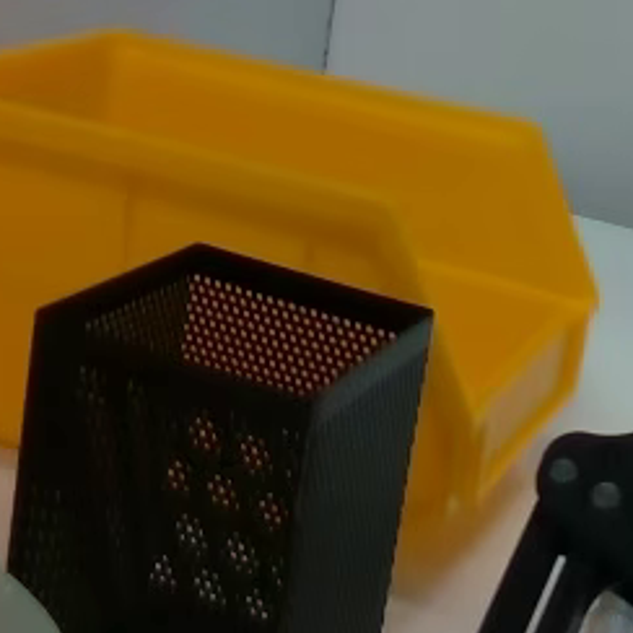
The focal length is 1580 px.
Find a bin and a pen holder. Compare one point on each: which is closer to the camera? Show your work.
Bin: pixel (193, 193), depth ≈ 48.1 cm
Pen holder: pixel (214, 509), depth ≈ 35.5 cm
Compare the depths: 35.5 < 48.1
Closer to the camera: pen holder
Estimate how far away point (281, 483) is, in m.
0.348
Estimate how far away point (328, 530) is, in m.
0.368
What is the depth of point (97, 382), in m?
0.359
